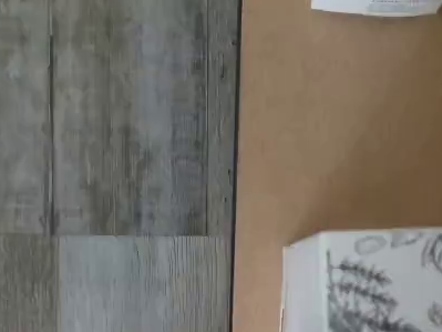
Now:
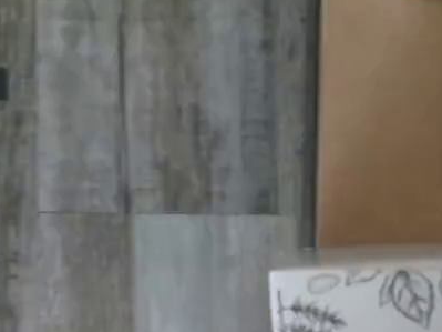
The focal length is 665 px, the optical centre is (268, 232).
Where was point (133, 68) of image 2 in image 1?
[63, 88]
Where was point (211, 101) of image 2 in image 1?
[141, 122]
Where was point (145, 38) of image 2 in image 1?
[76, 59]
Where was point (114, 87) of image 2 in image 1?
[43, 107]
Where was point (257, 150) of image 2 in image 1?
[188, 171]
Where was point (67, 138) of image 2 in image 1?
out of view
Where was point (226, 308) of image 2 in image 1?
out of view
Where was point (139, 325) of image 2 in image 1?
out of view
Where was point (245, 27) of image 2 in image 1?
[176, 49]
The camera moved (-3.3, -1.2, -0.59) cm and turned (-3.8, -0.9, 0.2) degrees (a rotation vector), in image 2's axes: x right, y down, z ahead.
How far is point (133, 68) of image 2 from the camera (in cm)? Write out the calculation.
Same point in image 1: (63, 88)
Lens distortion: small
With the camera's turn undone = (63, 88) rotated by (3.8, 0.9, -0.2) degrees = (70, 43)
Parallax in x = 70 − 133 = -63 px
Pixels from centre = 70 − 268 = -198 px
Depth = (focal length × move right − pixels from centre × move ahead) ÷ parallax = (665 × (-3.3) − (-198) × (-0.59)) ÷ (-63) = (-2194.5 − 116.82) ÷ (-63) = -2311.32 ÷ (-63) = 36.7 cm
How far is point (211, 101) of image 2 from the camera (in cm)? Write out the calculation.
Same point in image 1: (141, 122)
Lens distortion: small
With the camera's turn undone = (141, 122) rotated by (3.8, 0.9, -0.2) degrees = (150, 77)
Parallax in x = 150 − 211 = -61 px
Pixels from centre = 150 − 268 = -118 px
Depth = (focal length × move right − pixels from centre × move ahead) ÷ parallax = (665 × (-3.3) − (-118) × (-0.59)) ÷ (-61) = (-2194.5 − 69.62) ÷ (-61) = -2264.12 ÷ (-61) = 37.1 cm
